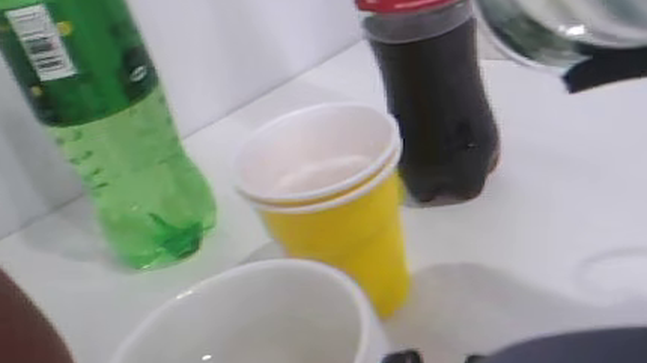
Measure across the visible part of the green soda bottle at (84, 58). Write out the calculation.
Actual size ≈ 5.9 cm
Opposite edges: (21, 89), (139, 33)
Size in the image = sqrt((139 - 21)^2 + (89 - 33)^2) = 131 px
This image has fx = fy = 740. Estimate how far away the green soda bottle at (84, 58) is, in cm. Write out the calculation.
Distance = focal length * actual size / size in the image = 740 * 5.9 / 131 = 33.3 cm
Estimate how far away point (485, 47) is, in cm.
54.6
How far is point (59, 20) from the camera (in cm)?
32.8
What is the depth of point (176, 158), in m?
0.396
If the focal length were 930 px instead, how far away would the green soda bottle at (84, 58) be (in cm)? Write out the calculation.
Distance = focal length * actual size / size in the image = 930 * 5.9 / 131 = 41.9 cm
